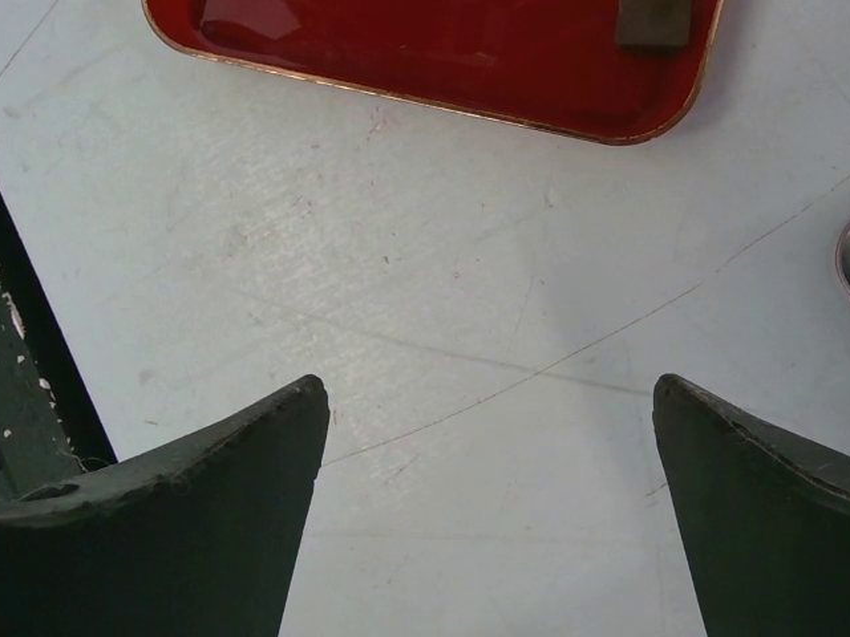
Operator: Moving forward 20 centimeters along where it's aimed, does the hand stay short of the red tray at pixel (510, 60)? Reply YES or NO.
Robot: NO
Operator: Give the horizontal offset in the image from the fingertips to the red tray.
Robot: Centering the tool tip on the red tray calls for a sideways translation of 1.0 centimeters to the right.
